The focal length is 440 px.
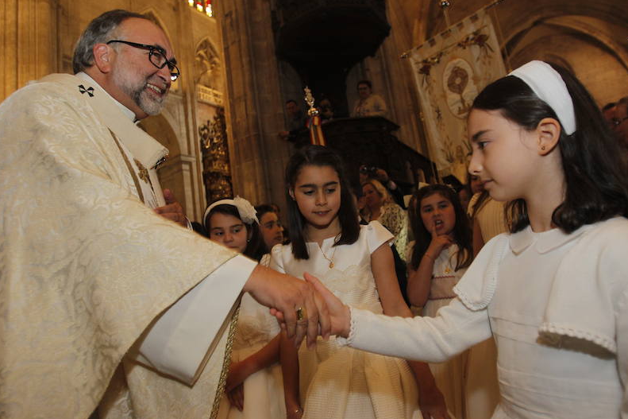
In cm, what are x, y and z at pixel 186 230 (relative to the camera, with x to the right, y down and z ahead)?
(-35, 6, 121)

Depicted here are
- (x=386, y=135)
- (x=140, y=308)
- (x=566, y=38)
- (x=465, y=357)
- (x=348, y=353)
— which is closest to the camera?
(x=140, y=308)

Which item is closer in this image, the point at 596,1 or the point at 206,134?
the point at 596,1

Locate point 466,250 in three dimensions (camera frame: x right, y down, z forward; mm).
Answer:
(1015, 274, 2927)

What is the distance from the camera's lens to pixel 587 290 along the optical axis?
1.02 m

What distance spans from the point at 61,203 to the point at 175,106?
18212 millimetres

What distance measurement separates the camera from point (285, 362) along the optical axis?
2.03 meters

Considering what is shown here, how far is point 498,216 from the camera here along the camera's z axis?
279cm

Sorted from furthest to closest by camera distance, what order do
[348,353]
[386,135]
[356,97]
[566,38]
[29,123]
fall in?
1. [566,38]
2. [356,97]
3. [386,135]
4. [348,353]
5. [29,123]

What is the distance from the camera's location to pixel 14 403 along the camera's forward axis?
3.73 ft

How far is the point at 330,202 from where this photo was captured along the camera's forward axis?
225 centimetres

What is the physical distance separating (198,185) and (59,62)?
21.8ft

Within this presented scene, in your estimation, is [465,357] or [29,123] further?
[465,357]

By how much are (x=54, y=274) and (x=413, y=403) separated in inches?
56.9

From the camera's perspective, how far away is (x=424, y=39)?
1681 cm

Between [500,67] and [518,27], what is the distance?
13.2m

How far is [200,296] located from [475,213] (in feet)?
7.94

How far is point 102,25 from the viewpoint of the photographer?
1961 mm

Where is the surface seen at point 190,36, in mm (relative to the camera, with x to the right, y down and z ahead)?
(-5377, -7529, 19129)

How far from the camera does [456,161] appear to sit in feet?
20.9

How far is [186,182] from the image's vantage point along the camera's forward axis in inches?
713

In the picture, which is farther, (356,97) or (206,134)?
(206,134)

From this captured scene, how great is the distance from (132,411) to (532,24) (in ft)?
63.8
